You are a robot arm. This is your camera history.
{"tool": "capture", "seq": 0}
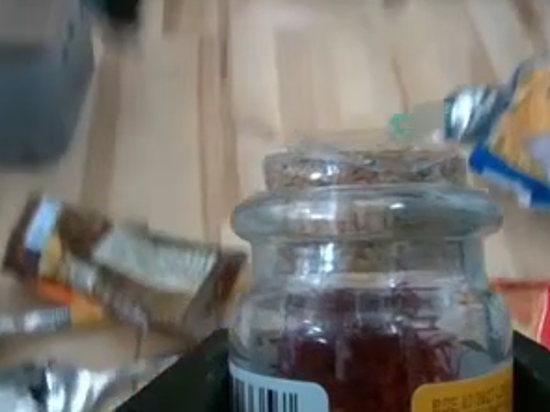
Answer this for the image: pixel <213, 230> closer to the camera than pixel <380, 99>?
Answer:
Yes
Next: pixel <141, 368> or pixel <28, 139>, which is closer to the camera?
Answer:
pixel <141, 368>
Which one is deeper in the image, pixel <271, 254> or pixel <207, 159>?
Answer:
pixel <207, 159>
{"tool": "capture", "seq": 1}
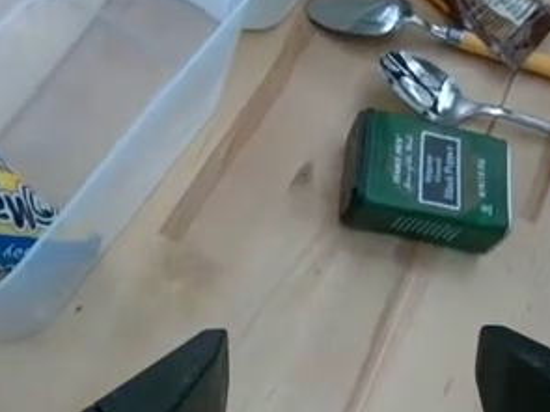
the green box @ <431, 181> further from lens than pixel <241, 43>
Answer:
No
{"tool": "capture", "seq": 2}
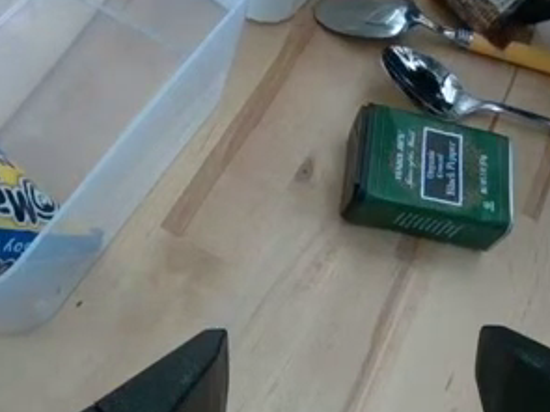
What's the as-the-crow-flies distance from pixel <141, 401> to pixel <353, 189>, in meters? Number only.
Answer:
0.231
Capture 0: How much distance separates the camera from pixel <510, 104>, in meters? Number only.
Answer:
0.407
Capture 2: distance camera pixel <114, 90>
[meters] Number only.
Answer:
0.330
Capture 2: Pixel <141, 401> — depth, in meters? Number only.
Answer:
0.075
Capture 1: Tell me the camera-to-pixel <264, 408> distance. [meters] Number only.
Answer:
0.268
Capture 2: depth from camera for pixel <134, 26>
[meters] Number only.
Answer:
0.350
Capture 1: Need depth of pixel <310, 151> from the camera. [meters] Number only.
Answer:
0.334
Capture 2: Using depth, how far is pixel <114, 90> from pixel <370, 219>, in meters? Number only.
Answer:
0.152
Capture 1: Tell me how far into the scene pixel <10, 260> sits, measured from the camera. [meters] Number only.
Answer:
0.230
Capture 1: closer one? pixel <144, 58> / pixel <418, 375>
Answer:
pixel <418, 375>
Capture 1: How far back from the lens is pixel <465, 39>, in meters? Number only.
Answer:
0.379
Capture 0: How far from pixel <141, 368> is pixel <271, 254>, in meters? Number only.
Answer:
0.251
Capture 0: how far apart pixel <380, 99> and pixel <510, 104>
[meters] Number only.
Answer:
0.094
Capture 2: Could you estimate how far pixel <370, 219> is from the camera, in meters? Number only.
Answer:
0.305
